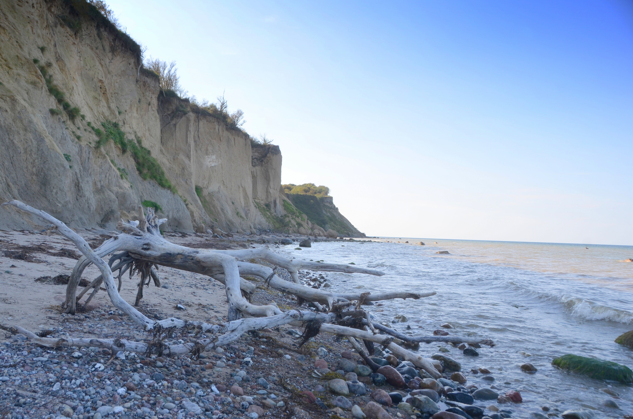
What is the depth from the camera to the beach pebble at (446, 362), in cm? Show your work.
Edge pixels: (432, 355), (461, 369)
Actual size across the line of sight ≈ 40.7 cm
Size in the image = √((461 - 432)² + (369 - 355)²) = 32 px
Focal length ≈ 330 px
Distance = focal length × actual size / size in the image = 330 × 40.7 / 32 = 419.7 cm
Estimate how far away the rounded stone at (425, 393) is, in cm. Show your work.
Edge pixels: (409, 392), (438, 400)
Actual size across the line of sight ≈ 29.8 cm
Size in the image = √((438 - 409)² + (400 - 392)²) = 30 px
Distance = focal length × actual size / size in the image = 330 × 29.8 / 30 = 327.8 cm
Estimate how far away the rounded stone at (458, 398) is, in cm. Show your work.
Edge pixels: (446, 394), (473, 400)
Actual size across the line of sight ≈ 28.2 cm
Size in the image = √((473 - 446)² + (400 - 394)²) = 28 px
Distance = focal length × actual size / size in the image = 330 × 28.2 / 28 = 332.4 cm
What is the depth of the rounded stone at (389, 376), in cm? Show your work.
Edge pixels: (381, 366), (403, 387)
Actual size across the line of sight ≈ 32.4 cm
Size in the image = √((403 - 381)² + (387 - 366)²) = 30 px
Distance = focal length × actual size / size in the image = 330 × 32.4 / 30 = 356.4 cm
